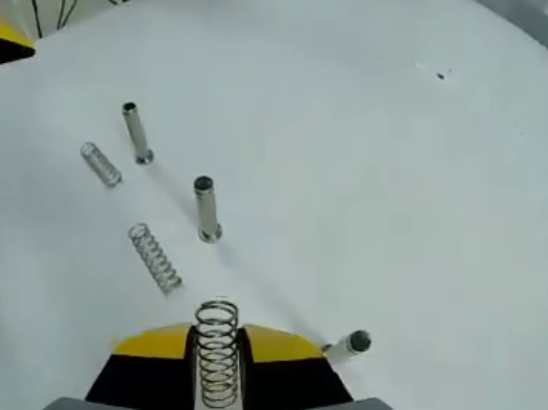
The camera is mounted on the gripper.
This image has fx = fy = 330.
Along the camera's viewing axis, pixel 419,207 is 27 centimetres out.
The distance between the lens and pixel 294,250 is 24 centimetres.
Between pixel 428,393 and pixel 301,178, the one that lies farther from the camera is pixel 301,178.
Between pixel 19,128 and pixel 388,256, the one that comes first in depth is pixel 388,256.
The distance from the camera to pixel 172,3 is 49 centimetres.
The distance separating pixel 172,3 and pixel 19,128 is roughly 36 centimetres.
